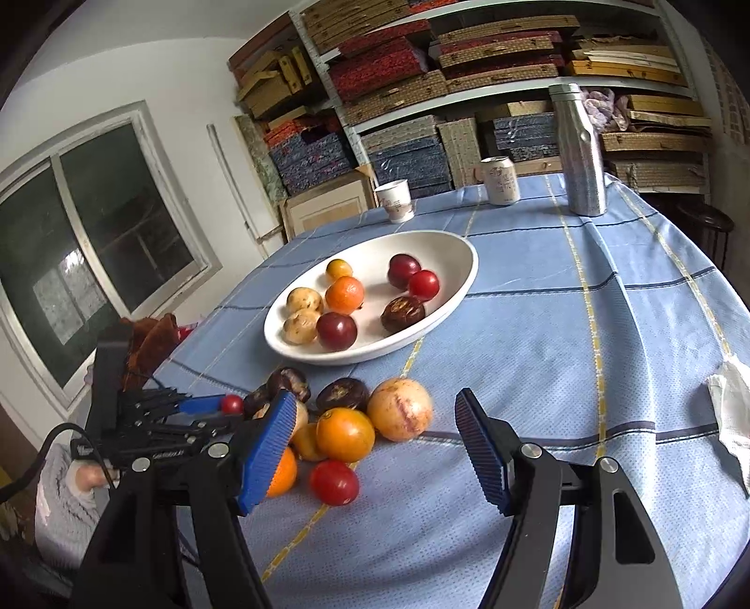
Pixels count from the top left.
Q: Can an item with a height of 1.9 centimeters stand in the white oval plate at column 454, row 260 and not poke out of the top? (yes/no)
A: Yes.
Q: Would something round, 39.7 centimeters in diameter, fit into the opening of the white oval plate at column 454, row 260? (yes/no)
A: No.
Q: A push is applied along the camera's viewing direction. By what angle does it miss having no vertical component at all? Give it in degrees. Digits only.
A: 29
